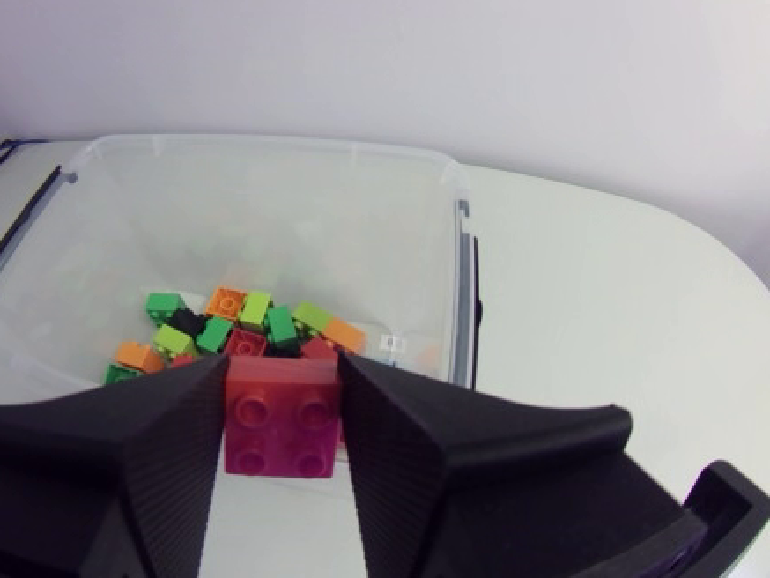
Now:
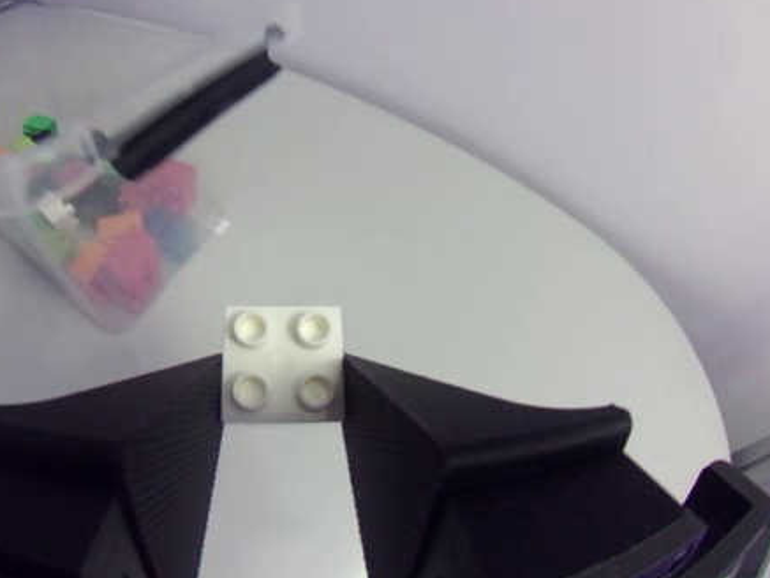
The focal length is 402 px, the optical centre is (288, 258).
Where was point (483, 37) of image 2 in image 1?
[524, 74]
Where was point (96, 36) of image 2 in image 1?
[211, 210]
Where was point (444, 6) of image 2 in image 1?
[485, 55]
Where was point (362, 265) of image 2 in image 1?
[511, 329]
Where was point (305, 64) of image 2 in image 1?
[363, 139]
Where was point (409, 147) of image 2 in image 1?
[490, 194]
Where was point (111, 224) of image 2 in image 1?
hidden
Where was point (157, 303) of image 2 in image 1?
hidden
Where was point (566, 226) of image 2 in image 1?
[626, 210]
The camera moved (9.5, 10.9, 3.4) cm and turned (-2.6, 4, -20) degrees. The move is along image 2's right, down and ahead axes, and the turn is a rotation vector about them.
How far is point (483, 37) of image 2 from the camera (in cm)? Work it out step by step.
Match in image 1: (524, 74)
Lens distortion: too large to triangulate
Depth by eye: about 34.5 cm
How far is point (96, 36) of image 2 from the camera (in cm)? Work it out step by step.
Match in image 1: (211, 210)
Lens distortion: too large to triangulate
Depth by eye: about 26.3 cm
